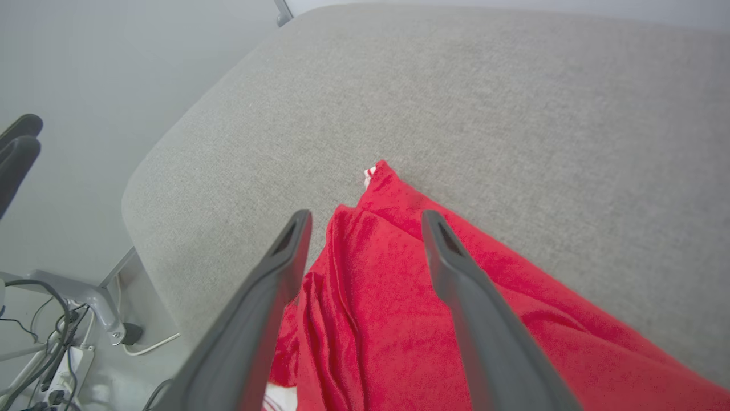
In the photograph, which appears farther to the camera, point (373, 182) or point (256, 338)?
point (373, 182)

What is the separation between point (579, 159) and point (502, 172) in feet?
0.163

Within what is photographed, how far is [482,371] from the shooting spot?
6.1cm

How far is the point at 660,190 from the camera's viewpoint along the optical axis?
0.527 feet

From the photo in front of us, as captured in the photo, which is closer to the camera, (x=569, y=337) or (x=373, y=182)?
(x=569, y=337)

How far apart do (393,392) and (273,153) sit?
252 mm

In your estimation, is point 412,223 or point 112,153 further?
point 112,153

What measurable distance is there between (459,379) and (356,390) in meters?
0.050

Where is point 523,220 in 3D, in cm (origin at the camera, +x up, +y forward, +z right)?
(-1.1, 17.8, 10.2)

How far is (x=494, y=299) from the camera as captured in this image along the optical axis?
6.9cm

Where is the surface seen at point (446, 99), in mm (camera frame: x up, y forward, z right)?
(96, 259, 76)

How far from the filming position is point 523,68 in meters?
0.253

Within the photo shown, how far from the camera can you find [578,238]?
0.532 ft

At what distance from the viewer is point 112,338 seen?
75.7 cm

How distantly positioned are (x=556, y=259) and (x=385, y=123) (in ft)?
0.584

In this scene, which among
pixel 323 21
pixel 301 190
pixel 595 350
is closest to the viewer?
pixel 595 350

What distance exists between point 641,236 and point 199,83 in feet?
3.246

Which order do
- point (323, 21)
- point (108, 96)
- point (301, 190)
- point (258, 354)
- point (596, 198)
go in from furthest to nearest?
point (108, 96) → point (323, 21) → point (301, 190) → point (596, 198) → point (258, 354)

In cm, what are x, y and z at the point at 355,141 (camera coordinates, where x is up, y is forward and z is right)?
(5.9, 26.9, -0.8)

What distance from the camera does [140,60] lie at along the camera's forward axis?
697mm

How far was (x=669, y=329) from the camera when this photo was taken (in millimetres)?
128

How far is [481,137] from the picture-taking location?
0.730 ft

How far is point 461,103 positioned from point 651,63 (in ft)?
0.504
